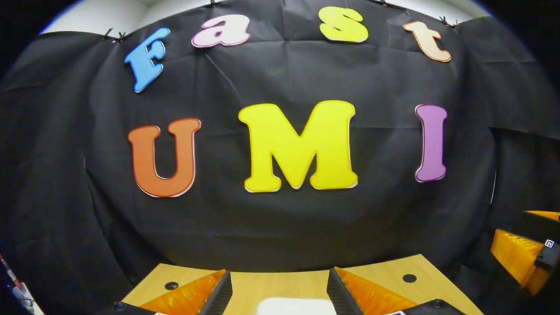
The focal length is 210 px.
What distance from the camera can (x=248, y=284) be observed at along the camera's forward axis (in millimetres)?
516

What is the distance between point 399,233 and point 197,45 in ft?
3.38

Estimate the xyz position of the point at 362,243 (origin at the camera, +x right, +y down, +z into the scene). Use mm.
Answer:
(278, 314, 570)

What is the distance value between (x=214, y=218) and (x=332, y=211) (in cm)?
36.7

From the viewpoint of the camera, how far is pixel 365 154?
0.55 m

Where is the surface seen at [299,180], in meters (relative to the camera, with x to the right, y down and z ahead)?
(0.056, 0.075, 0.560)

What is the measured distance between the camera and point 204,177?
579 millimetres

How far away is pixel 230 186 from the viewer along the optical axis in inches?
22.64

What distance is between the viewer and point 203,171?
57.9 cm

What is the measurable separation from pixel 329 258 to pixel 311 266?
70mm

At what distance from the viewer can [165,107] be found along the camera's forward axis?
23.02 inches

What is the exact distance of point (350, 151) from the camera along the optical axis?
554 millimetres

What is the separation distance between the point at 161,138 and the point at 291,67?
0.48 meters

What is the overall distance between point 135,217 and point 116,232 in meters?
0.17

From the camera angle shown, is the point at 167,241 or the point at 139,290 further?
the point at 167,241

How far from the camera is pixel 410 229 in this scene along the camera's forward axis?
562 millimetres

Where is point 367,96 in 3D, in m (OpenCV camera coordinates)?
(0.263, -0.220, 0.550)

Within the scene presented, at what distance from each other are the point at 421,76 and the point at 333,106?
0.40 m

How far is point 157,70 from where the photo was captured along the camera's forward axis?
579 millimetres

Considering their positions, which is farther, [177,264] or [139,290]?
[177,264]
